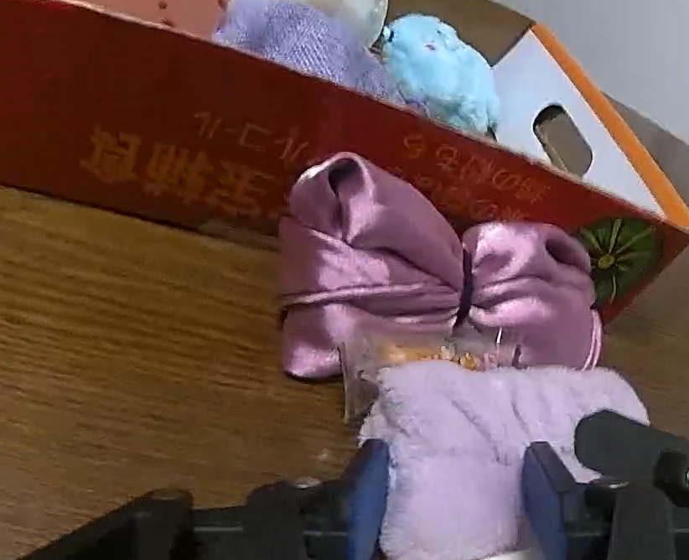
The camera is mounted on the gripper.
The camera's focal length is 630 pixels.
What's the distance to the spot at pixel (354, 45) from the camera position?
24.3cm.
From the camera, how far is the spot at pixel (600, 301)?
26.1cm.
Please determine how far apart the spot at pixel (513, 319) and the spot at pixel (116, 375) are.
11.8cm.
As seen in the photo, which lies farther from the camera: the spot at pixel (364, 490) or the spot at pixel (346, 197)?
The spot at pixel (346, 197).
